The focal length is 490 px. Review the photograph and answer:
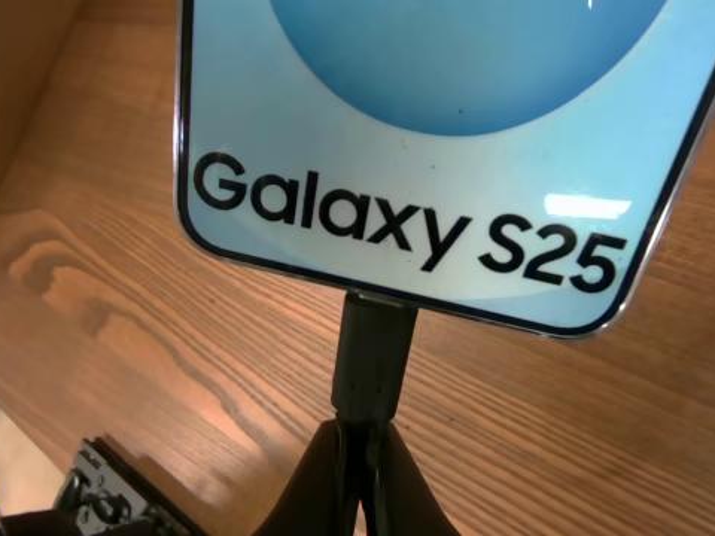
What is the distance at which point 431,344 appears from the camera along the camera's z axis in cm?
37.2

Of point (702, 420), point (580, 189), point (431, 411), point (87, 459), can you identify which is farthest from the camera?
point (87, 459)

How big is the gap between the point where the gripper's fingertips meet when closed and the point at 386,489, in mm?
30

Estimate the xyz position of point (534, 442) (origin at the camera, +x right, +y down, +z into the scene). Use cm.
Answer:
(12.0, 11.9, 32.6)

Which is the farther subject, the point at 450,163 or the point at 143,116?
the point at 143,116

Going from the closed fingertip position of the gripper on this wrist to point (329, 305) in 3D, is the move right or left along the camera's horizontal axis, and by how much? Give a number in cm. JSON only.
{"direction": "left", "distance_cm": 2.4}

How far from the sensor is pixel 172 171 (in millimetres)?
549

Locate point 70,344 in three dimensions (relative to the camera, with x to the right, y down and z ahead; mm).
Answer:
(-333, 89, 559)

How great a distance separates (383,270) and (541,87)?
34mm

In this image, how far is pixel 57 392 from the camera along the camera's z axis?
21.69 inches

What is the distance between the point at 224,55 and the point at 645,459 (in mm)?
336

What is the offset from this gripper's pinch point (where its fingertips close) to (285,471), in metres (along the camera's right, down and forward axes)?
(-0.060, 0.135, 0.308)

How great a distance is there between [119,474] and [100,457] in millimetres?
34

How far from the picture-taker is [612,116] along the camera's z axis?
64mm

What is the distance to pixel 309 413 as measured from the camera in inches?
15.95

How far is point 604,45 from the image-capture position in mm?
62

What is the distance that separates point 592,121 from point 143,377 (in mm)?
517

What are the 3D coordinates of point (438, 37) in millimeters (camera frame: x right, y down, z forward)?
(11, -31, 64)

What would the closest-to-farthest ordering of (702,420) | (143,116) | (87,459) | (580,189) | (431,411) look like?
(580,189) < (702,420) < (431,411) < (87,459) < (143,116)

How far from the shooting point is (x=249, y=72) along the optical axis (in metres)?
0.069

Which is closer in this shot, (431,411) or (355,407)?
(355,407)

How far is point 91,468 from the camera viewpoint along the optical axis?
1.519 ft

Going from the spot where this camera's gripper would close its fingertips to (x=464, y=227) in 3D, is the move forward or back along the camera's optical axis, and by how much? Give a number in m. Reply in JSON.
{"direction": "back", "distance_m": 0.022}

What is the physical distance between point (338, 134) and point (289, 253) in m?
0.021

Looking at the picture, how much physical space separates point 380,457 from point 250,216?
0.142 ft

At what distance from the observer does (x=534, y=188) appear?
7.0 cm

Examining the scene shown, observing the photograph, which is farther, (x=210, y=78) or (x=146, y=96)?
(x=146, y=96)
